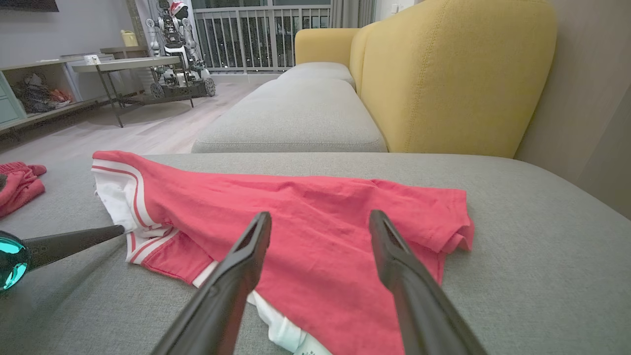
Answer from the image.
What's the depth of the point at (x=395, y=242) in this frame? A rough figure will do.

around 0.1 m

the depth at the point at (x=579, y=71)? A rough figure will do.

around 0.5 m

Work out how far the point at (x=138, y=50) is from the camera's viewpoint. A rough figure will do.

around 2.6 m

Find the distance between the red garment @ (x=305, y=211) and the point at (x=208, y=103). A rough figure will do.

around 2.8 m

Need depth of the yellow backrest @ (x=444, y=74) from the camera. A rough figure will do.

around 0.5 m

